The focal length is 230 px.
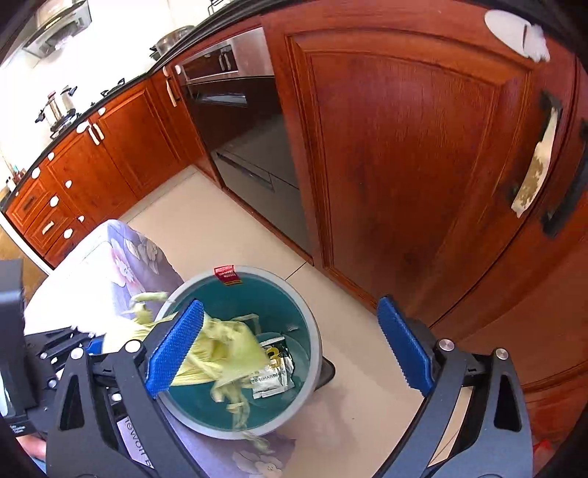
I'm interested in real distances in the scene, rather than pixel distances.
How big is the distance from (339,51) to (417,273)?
0.336 metres

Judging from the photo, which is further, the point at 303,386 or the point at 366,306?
the point at 366,306

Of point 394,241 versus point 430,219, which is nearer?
point 430,219

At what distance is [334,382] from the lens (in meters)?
0.523

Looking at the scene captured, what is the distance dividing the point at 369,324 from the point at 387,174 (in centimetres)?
50.0

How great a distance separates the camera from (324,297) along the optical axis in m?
0.698

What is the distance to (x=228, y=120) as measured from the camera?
0.516 meters

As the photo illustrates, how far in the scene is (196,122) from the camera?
0.735 metres

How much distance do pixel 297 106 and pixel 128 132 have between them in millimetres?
1184

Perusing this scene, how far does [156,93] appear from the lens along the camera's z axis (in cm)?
90.1

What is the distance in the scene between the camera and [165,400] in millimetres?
191

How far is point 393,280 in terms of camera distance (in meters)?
0.396

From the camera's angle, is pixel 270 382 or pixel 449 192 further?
pixel 270 382

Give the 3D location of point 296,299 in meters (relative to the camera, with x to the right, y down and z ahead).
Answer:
(0.006, 0.076, 0.266)

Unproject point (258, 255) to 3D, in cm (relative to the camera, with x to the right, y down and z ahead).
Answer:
(-12.5, 7.1, 85.4)

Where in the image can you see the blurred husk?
[220,356]

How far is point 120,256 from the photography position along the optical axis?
0.360 metres

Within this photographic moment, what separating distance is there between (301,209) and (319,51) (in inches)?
14.10
